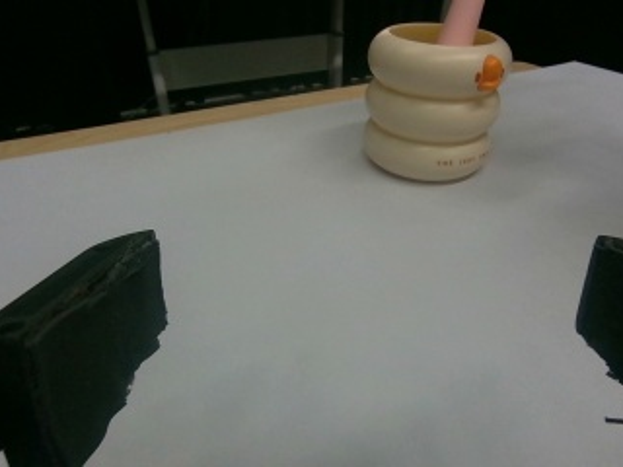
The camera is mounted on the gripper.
<question>Report the point-to-point distance between the spot at pixel (102, 107) and the spot at pixel (113, 261). Use centimetres.</question>
<answer>Approximately 182.9 centimeters.</answer>
<question>I'd like to know how much farther the spot at pixel (6, 146) is than the spot at pixel (514, 273) from where the camera is. Use centimetres.</question>
<answer>Approximately 18.3 centimeters.</answer>
<question>How far does the spot at pixel (113, 261) lie from the point of view of this shot (centimetres)?</question>
<answer>Approximately 7.6 centimeters.</answer>
<question>Which is nearer to the camera, would you say: the spot at pixel (150, 28) or the spot at pixel (178, 178)?</question>
<answer>The spot at pixel (178, 178).</answer>
<question>Order the spot at pixel (265, 251) and the spot at pixel (102, 107) by distance to the camera: which is closest?</question>
<answer>The spot at pixel (265, 251).</answer>
